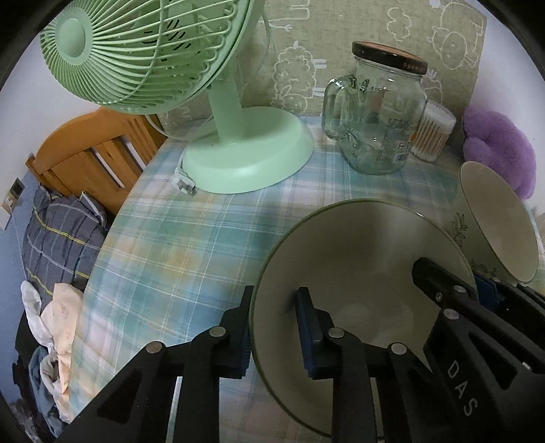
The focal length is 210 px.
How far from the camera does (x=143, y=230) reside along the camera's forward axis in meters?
0.204

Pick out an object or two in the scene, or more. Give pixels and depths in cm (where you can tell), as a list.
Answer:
- green fan [245, 150]: 22.1 cm
- purple plush [497, 150]
- glass jar [378, 119]
- tabletop [191, 235]: 19.4 cm

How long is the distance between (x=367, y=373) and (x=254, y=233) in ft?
0.498

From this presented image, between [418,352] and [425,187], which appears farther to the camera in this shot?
[425,187]

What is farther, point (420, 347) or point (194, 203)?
point (194, 203)

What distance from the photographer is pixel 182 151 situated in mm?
270

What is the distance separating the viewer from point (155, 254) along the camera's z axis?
0.614ft

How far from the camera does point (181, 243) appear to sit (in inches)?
7.51

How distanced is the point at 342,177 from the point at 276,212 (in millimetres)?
85

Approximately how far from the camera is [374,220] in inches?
4.69

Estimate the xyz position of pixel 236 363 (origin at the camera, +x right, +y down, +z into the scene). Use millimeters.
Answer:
(-14, 45, 65)

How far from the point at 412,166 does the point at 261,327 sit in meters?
0.261

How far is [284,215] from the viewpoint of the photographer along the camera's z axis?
19.5 centimetres

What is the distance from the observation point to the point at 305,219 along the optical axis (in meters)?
0.111

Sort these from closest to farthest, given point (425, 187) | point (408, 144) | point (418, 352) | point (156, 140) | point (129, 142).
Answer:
1. point (418, 352)
2. point (408, 144)
3. point (425, 187)
4. point (156, 140)
5. point (129, 142)

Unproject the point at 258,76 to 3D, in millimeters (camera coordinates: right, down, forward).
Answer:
(-24, -240, 245)

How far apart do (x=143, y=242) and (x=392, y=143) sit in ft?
0.918

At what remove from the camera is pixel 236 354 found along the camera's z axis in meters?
0.069
